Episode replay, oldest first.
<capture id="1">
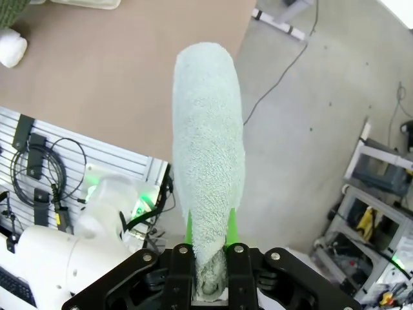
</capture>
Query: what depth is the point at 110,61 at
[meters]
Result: 0.471 m
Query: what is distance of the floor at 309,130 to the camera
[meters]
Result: 1.518 m
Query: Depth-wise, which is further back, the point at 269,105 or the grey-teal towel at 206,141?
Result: the point at 269,105
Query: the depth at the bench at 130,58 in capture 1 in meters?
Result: 0.474 m
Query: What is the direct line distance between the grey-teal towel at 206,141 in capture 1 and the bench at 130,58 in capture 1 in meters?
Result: 0.425 m
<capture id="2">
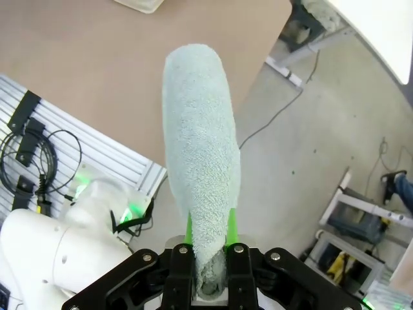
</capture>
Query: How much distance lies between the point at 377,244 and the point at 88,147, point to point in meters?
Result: 2.038 m
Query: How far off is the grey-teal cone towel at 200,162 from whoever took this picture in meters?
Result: 0.146 m
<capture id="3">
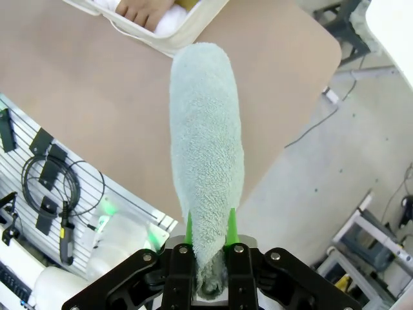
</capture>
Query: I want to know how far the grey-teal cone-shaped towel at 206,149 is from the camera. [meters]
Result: 0.152 m
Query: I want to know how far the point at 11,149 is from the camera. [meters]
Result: 0.608 m
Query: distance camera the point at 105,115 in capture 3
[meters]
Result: 0.484 m
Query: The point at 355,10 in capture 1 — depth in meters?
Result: 1.326 m
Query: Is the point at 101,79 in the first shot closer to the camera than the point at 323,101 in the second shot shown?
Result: yes
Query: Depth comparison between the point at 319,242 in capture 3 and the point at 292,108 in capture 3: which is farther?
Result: the point at 319,242 in capture 3
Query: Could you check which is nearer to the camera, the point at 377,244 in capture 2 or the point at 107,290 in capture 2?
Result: the point at 107,290 in capture 2
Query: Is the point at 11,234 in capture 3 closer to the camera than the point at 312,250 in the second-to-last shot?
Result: yes
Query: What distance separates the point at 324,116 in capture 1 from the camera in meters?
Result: 1.507 m
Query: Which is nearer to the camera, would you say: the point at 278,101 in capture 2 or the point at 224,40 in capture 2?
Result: the point at 224,40 in capture 2
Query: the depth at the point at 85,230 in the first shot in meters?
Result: 0.430 m
